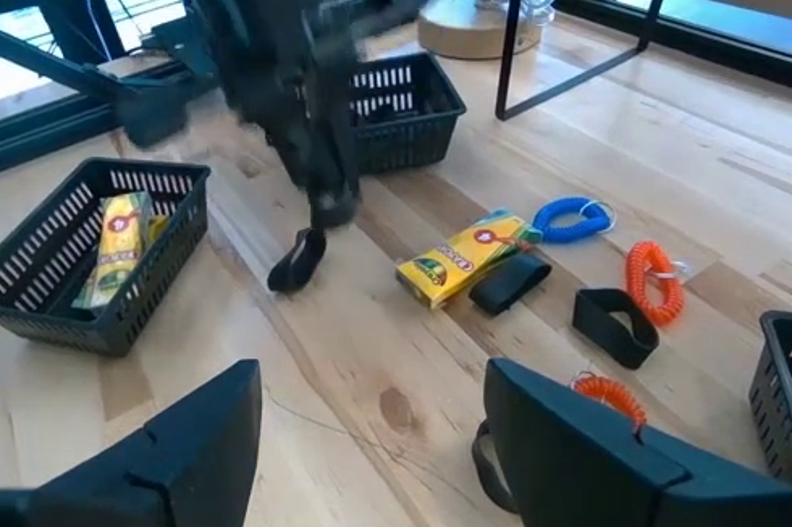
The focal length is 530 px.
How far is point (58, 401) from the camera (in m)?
0.324
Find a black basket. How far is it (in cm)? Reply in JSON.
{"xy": [34, 275], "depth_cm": 36.7}
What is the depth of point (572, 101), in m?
0.492
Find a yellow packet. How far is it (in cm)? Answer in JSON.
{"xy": [120, 240], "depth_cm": 36.1}
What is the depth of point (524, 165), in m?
0.434
